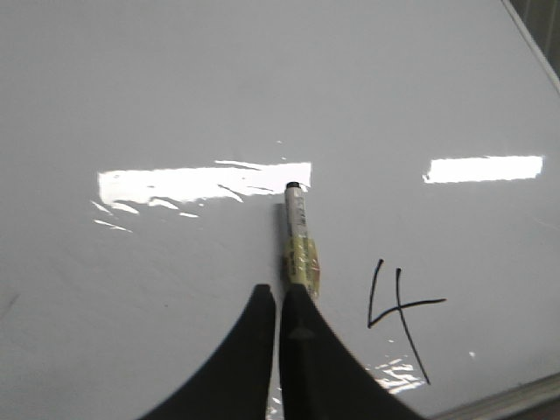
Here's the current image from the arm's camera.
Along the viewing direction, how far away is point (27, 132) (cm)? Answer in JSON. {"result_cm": 31.9}
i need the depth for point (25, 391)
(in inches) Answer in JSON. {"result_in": 10.0}
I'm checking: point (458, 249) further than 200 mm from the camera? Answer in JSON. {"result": true}
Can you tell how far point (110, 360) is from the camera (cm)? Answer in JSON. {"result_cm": 27.6}
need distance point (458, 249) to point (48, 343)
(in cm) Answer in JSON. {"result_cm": 34.5}
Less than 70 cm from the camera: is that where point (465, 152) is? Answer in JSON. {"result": true}
